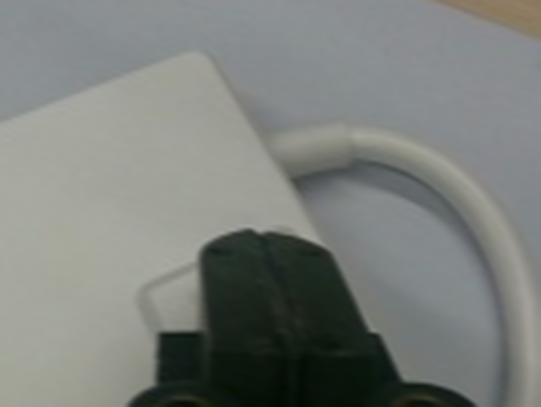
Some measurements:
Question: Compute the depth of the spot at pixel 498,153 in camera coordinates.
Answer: About 166 mm.

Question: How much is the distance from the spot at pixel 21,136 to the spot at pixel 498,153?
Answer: About 101 mm.

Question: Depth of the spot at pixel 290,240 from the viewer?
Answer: About 98 mm.

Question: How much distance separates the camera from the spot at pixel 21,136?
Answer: About 133 mm.

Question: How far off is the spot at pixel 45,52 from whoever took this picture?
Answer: About 175 mm.

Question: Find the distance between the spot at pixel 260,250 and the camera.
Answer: About 97 mm.

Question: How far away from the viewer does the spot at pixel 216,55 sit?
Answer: About 178 mm.

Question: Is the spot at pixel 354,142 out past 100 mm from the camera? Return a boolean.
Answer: True

